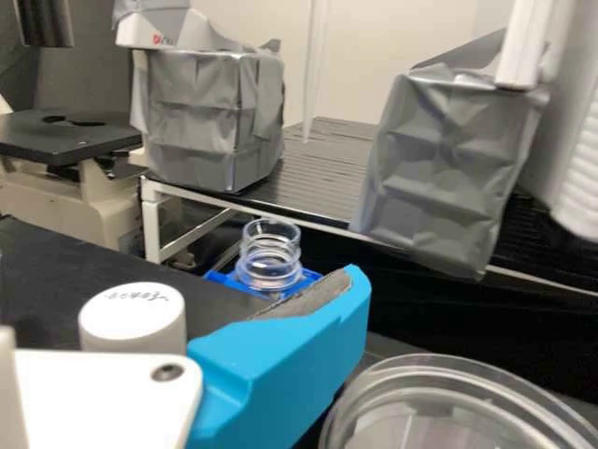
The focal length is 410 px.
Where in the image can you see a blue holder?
(221, 278)

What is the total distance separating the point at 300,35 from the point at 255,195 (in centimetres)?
68.7

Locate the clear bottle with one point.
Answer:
(271, 251)

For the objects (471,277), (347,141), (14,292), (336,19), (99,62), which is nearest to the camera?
(14,292)

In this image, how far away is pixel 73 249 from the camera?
25.3cm

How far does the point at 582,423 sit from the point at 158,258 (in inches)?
14.71

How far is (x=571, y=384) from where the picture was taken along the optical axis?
421mm

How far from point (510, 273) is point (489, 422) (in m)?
0.153

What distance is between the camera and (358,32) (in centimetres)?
86.6

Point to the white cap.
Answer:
(131, 319)

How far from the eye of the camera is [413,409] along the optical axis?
16.0cm

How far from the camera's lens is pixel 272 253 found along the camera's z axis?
0.247 metres

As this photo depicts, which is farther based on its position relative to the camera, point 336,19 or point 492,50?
point 336,19

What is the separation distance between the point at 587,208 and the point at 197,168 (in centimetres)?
27.4

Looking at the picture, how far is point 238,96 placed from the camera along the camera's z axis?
1.044 feet

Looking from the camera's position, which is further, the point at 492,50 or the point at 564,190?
the point at 492,50

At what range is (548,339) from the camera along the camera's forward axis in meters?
0.428

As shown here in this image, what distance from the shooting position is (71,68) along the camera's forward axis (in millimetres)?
1025

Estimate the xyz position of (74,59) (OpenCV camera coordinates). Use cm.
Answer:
(-54.9, -40.6, 101.1)

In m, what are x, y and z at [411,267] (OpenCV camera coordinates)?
(0.127, 0.048, 0.459)
